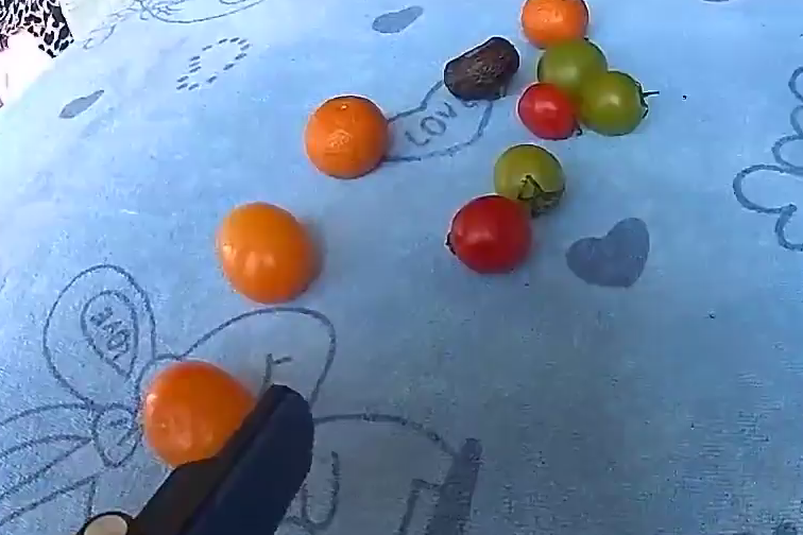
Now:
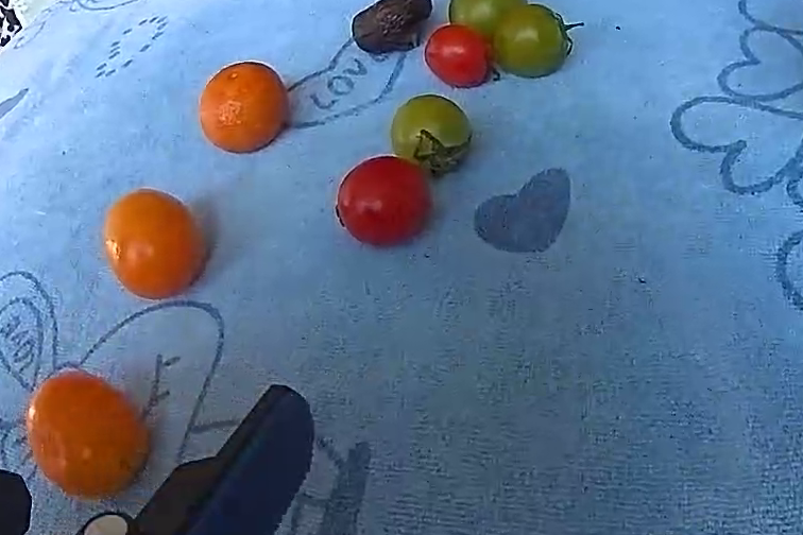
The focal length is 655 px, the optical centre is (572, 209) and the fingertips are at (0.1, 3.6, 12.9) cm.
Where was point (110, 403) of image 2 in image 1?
[235, 393]
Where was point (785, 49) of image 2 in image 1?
out of view
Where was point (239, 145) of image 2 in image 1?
[342, 172]
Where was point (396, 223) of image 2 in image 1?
[502, 254]
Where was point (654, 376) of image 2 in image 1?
[721, 393]
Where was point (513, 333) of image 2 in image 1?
[603, 353]
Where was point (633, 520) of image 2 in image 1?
[705, 507]
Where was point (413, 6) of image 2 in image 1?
[505, 61]
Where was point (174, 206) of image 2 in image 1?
[290, 221]
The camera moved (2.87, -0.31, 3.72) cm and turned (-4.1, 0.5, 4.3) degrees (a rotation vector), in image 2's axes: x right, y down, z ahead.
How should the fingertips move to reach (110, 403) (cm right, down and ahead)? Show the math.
In image 1: (235, 393)
Lens distortion: too large to triangulate
Estimated depth ≈ 14.7 cm
Right of the camera ≈ -13.2 cm
Down from the camera ≈ 5.6 cm
From the fingertips = (right, down, depth) - fingertips = (-13.2, 5.6, 14.7) - (0.1, 3.6, 12.9) = (-13.3, 2.0, 1.8) cm
Between the fingers? no
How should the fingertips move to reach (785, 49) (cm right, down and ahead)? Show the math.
In image 1: out of view, so can't triangulate
Estimated depth ≈ 26.4 cm
Right of the camera ≈ 9.1 cm
Down from the camera ≈ -6.9 cm
From the fingertips = (right, down, depth) - fingertips = (9.1, -6.9, 26.4) - (0.1, 3.6, 12.9) = (9.0, -10.5, 13.5) cm
Between the fingers? no
